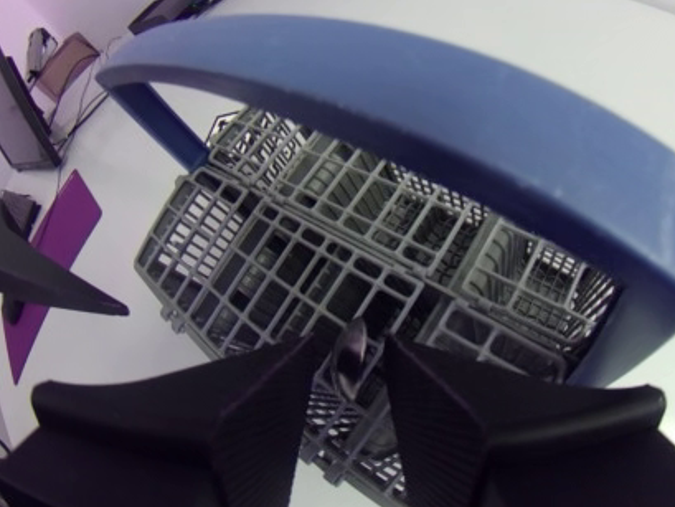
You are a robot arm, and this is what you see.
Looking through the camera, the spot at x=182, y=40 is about 0.069 m away.
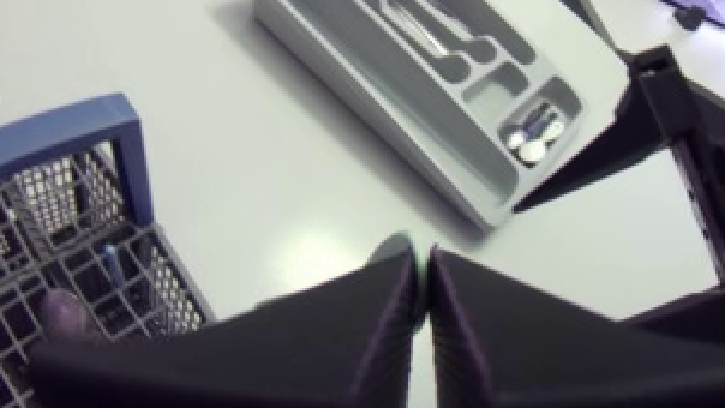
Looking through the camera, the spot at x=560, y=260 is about 0.525 m away.
